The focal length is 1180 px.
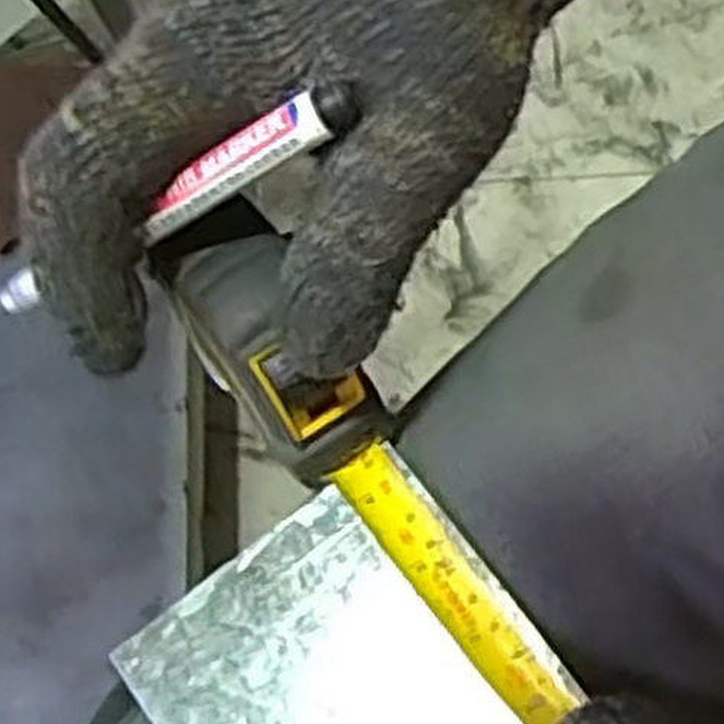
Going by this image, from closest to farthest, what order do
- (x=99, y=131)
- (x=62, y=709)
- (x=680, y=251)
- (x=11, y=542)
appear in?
(x=99, y=131) < (x=680, y=251) < (x=62, y=709) < (x=11, y=542)

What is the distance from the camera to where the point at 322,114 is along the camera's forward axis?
0.901ft

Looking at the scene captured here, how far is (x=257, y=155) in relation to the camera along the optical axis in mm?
280

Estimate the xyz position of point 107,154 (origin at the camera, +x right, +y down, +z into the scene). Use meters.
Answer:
(-0.056, -0.046, 0.276)

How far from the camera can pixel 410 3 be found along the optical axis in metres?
0.277

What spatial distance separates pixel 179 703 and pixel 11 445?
50.4cm

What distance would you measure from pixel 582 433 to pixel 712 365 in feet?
0.136

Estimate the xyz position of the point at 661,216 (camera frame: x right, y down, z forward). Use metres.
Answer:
(0.092, -0.045, 0.360)

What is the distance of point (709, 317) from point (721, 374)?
1.7cm

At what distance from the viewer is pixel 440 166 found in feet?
0.906

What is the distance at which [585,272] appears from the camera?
0.355m

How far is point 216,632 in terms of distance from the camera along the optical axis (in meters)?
0.333

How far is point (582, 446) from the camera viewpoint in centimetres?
32.5

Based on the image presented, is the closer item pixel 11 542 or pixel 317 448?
pixel 317 448

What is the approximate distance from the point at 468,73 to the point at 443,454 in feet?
0.370

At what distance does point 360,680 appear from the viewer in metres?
0.323

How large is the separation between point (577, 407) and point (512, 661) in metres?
0.073

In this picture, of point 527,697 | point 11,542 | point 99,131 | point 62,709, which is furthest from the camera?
point 11,542

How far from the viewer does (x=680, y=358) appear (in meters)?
0.325

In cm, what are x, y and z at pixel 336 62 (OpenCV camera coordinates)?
(-0.5, -6.7, 27.8)

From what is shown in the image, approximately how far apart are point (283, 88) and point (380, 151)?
0.027 meters

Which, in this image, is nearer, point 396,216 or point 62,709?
point 396,216

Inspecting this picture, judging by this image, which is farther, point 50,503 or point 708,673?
point 50,503
